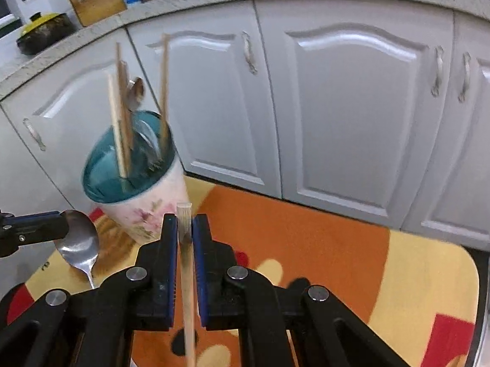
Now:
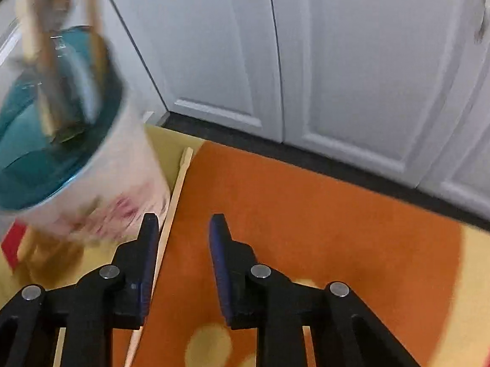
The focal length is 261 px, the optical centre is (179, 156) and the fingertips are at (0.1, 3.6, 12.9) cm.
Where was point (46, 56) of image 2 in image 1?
[125, 124]
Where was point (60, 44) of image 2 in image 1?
[136, 119]
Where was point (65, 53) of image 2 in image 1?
[139, 125]
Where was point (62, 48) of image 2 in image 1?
[137, 122]
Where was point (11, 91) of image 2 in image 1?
[101, 141]
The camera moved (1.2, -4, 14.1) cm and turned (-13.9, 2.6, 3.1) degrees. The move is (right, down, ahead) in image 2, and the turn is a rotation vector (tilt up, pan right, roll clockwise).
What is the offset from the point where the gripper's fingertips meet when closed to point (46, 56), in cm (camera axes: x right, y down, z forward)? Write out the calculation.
In image 1: (125, 124)
Lens distortion: too large to triangulate
Depth ≈ 16.0 cm
Right of the camera ≈ -9.6 cm
Down from the camera ≈ -7.2 cm
Offset = (right, down, depth) - fingertips = (-9.6, -7.2, 16.0) - (0.1, 3.6, 12.9) = (-9.7, -10.8, 3.1) cm
Would the fingertips close on that exact spot? no
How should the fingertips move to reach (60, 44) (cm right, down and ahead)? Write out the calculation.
In image 1: (136, 119)
Lens distortion: too large to triangulate
Depth ≈ 15.7 cm
Right of the camera ≈ -8.4 cm
Down from the camera ≈ -7.9 cm
Offset = (right, down, depth) - fingertips = (-8.4, -7.9, 15.7) - (0.1, 3.6, 12.9) = (-8.5, -11.5, 2.8) cm
Would the fingertips close on that exact spot? no
